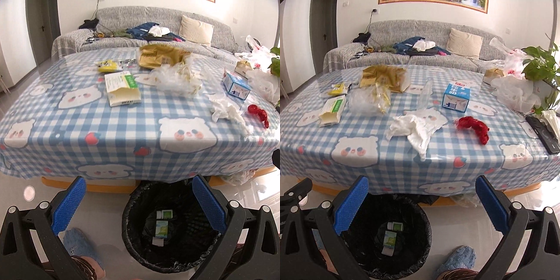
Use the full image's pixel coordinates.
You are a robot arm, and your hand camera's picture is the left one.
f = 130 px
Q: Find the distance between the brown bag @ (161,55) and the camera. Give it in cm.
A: about 33.5cm
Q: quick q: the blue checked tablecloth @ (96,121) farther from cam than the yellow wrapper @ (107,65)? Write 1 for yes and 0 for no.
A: 0
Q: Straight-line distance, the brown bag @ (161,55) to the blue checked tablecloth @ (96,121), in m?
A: about 0.288m
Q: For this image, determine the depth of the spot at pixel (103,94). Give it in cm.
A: about 26.4cm
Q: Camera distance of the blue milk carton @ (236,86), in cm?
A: about 27.6cm
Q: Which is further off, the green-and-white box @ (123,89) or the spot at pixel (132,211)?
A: the spot at pixel (132,211)
